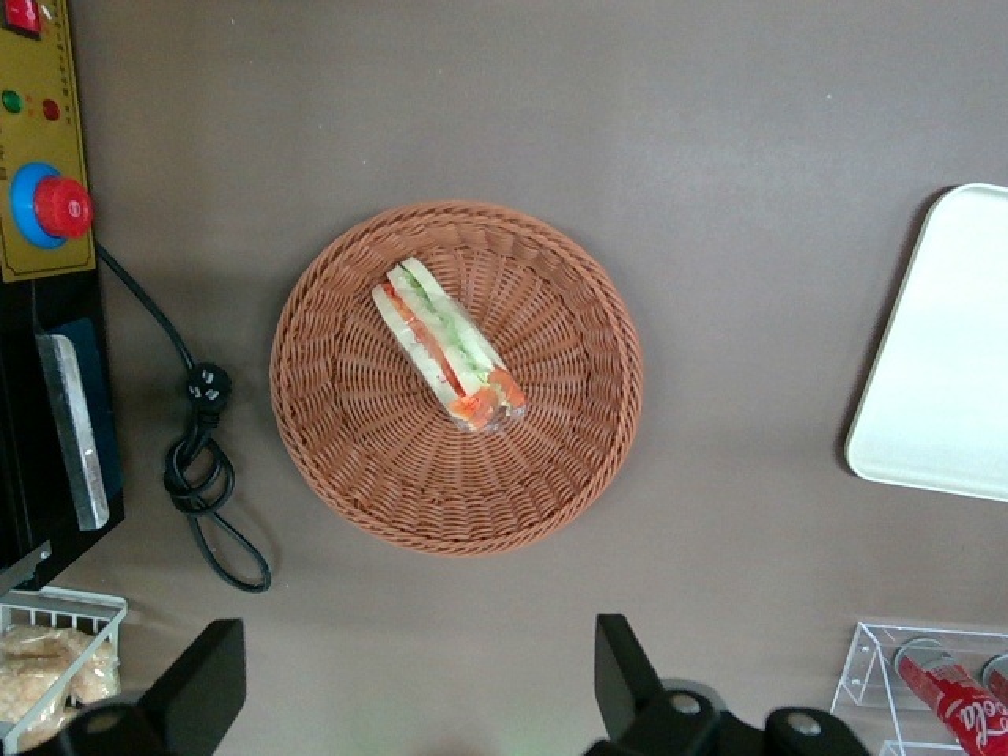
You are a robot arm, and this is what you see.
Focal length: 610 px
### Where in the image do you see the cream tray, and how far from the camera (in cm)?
x=945, y=363, 54 centimetres

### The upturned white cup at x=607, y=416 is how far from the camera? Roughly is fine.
Not in this picture.

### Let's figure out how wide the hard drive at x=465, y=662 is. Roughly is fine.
No hard drive in this image.

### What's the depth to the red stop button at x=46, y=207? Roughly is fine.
About 41 centimetres.

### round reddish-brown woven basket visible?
Yes.

